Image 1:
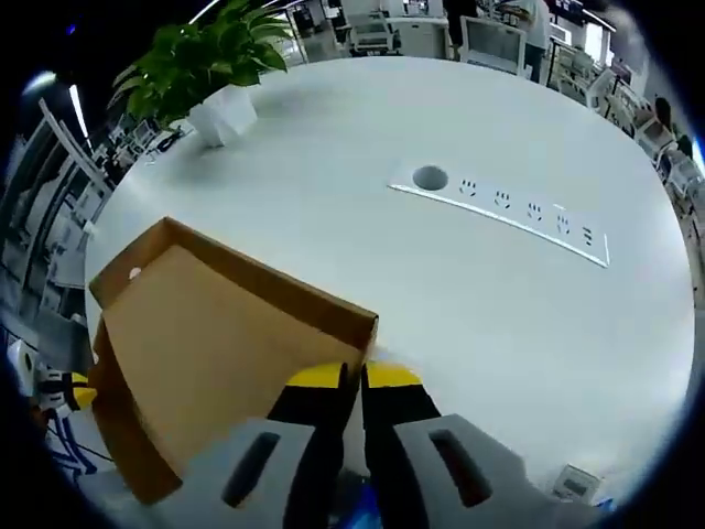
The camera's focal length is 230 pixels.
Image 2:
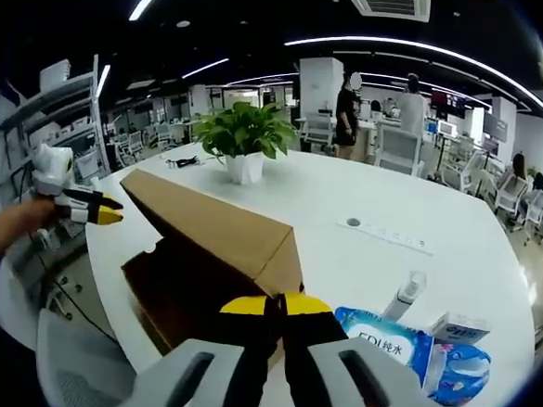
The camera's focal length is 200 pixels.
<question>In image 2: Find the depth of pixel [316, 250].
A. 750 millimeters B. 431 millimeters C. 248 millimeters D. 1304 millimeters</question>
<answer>B. 431 millimeters</answer>
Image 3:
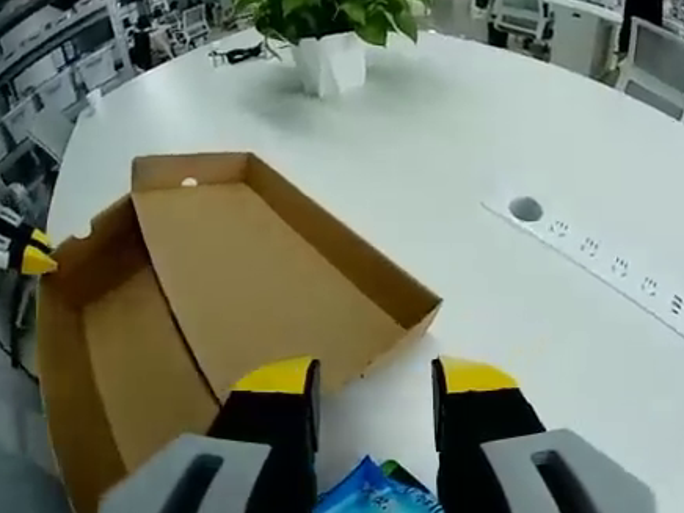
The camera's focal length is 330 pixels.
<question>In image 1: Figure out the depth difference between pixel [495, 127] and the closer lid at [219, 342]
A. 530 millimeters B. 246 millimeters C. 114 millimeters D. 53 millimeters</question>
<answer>C. 114 millimeters</answer>
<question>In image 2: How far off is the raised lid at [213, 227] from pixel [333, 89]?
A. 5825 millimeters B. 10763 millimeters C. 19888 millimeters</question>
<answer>A. 5825 millimeters</answer>
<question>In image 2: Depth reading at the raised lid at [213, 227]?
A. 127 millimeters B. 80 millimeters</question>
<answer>A. 127 millimeters</answer>
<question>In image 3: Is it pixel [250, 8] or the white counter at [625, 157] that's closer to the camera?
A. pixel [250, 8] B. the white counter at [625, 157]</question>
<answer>B. the white counter at [625, 157]</answer>
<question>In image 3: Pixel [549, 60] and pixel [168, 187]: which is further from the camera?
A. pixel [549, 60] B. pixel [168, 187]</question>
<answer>A. pixel [549, 60]</answer>
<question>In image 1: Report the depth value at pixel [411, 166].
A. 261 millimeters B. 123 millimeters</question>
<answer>A. 261 millimeters</answer>
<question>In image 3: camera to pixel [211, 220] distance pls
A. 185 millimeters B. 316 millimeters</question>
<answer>B. 316 millimeters</answer>
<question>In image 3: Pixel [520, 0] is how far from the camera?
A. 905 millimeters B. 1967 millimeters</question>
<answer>B. 1967 millimeters</answer>
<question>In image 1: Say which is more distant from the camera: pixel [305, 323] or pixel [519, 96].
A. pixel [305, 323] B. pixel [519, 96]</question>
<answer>B. pixel [519, 96]</answer>
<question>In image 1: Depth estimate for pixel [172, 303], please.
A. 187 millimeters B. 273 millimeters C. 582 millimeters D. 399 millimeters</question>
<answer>A. 187 millimeters</answer>
